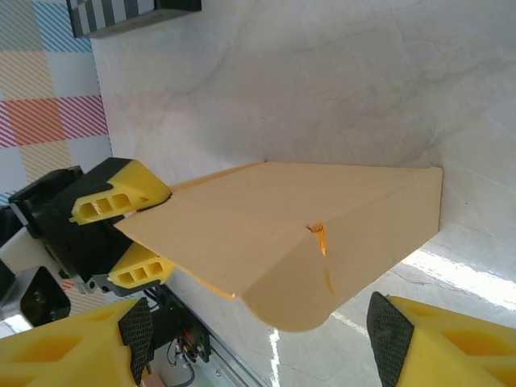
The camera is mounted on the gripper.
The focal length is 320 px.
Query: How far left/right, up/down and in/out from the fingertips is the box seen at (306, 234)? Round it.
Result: Right by 2 cm, then up by 1 cm, then forward by 3 cm
